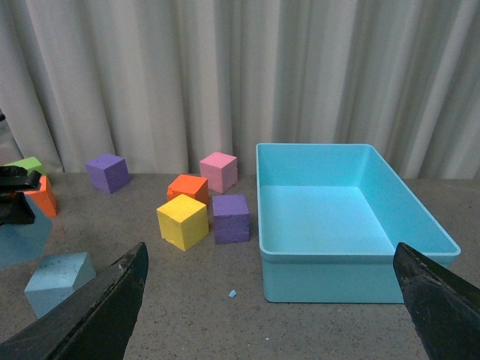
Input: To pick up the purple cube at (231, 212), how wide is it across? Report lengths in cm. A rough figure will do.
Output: 6 cm
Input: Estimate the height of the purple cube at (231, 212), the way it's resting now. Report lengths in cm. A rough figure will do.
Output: 6 cm
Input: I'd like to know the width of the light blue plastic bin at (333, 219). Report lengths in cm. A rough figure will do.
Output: 28 cm
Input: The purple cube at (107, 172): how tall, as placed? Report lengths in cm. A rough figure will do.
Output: 6 cm
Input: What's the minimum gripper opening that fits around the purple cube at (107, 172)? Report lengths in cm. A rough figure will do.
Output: 9 cm
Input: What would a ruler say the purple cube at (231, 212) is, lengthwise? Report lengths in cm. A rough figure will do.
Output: 8 cm
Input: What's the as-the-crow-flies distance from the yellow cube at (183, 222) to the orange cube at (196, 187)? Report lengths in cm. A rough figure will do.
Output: 10 cm
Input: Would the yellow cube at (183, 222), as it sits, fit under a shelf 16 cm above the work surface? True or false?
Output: True
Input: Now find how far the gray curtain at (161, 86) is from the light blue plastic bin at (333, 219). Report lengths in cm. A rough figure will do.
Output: 44 cm
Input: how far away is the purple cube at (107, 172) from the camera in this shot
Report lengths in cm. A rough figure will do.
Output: 63 cm
